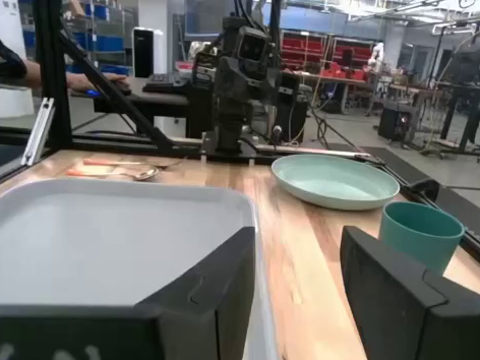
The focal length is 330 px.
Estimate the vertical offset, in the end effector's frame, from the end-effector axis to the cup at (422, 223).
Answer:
Down 11.4 centimetres
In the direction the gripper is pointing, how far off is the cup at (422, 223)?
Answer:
23.7 centimetres
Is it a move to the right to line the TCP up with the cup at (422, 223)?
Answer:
Yes
